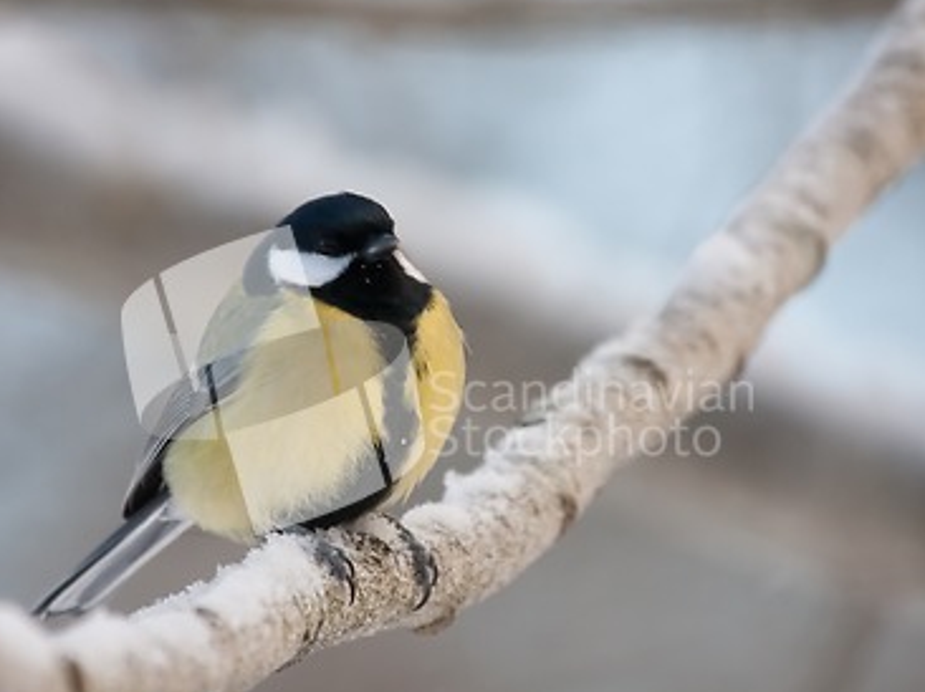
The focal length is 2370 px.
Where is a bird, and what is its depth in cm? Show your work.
Pixel: (296, 400)
Endpoints: (49, 617), (413, 268)
Span in the image = √((413 - 49)² + (617 - 268)²) = 504 px
True span ≈ 11.3 cm
Depth = focal length · true span / span in the image = 2370 · 11.3 / 504 = 53.1 cm
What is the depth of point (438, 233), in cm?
77.1
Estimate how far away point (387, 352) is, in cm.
52.8
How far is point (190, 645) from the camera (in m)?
0.39
